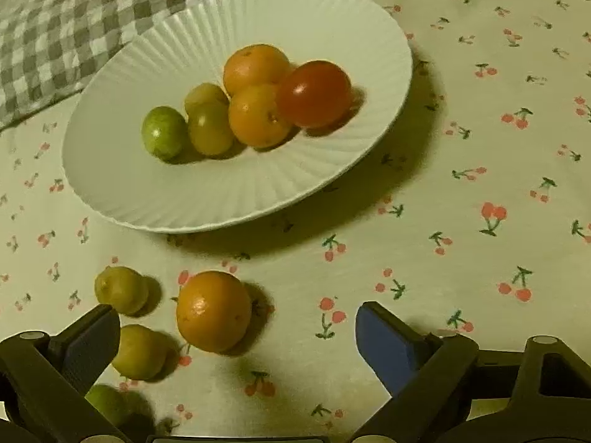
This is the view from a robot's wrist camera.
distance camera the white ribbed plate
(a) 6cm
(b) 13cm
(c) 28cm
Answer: c
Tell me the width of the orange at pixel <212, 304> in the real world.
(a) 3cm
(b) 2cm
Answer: a
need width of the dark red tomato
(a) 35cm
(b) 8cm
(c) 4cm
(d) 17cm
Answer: c
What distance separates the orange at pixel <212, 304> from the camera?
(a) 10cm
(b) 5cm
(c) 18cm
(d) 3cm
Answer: c
